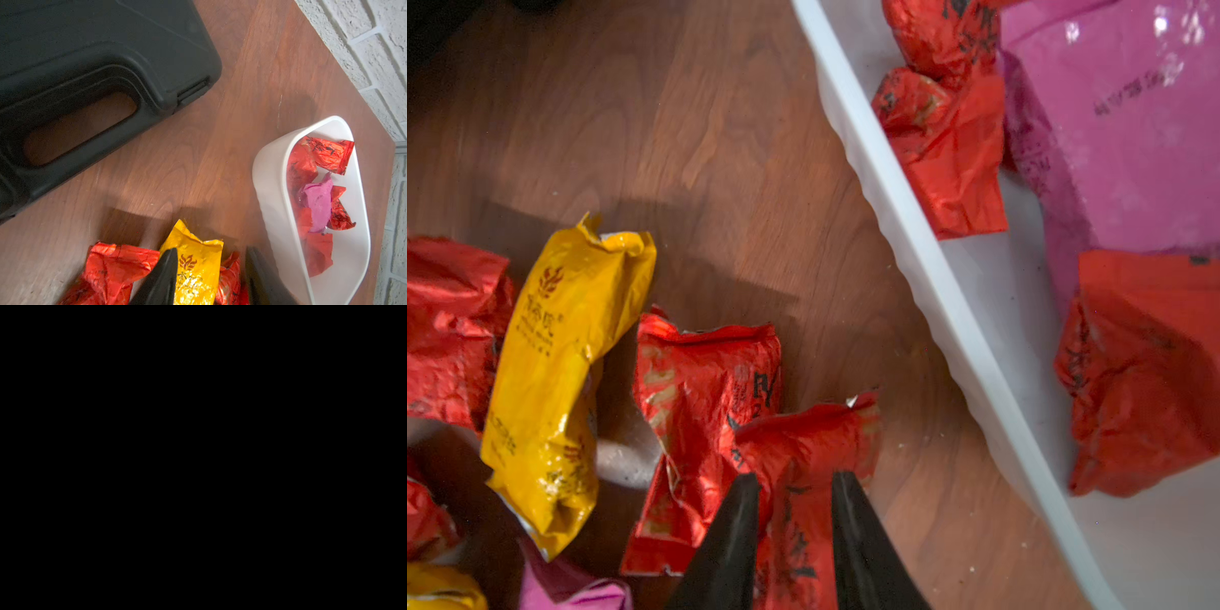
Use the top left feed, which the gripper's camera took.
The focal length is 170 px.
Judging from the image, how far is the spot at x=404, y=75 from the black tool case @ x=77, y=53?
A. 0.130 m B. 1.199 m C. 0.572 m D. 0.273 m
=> C
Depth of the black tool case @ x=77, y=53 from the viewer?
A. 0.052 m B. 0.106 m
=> B
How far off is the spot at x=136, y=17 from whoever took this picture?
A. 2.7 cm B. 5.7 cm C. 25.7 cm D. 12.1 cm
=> D
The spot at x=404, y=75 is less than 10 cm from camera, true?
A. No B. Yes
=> A
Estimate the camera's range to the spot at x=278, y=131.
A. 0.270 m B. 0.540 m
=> A
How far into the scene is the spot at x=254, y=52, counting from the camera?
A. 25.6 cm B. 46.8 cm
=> A
